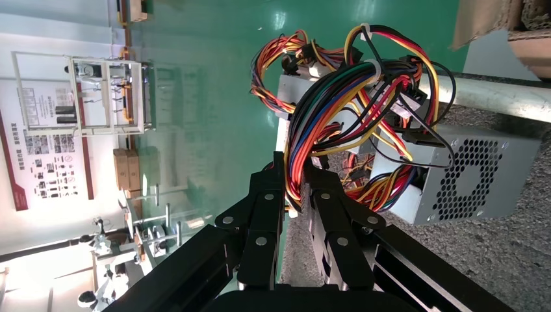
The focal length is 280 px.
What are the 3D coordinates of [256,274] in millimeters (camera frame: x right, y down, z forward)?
(-6, 34, 83)

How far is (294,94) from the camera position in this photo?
0.412 meters

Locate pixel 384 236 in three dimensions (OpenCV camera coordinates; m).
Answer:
(0.040, 0.028, 0.104)

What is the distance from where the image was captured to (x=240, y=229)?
0.354ft

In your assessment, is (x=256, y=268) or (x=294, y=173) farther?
(x=294, y=173)

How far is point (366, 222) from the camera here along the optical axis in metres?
0.111

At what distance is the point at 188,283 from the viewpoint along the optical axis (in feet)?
0.279

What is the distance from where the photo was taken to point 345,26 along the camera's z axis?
1.698m

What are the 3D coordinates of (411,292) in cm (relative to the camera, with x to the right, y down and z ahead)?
(4.5, 4.4, 9.3)

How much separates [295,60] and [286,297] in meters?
0.415

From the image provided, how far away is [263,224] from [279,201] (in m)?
0.019

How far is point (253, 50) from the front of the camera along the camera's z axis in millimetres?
2572

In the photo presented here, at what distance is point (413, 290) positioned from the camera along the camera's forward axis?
0.301 feet

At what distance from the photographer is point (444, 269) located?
88mm

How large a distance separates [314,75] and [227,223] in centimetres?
40.7

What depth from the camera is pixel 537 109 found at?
256 mm

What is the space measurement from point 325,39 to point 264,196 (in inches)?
75.46

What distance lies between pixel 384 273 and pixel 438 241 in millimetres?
387

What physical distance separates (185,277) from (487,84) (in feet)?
1.093

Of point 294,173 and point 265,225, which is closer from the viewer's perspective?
point 265,225
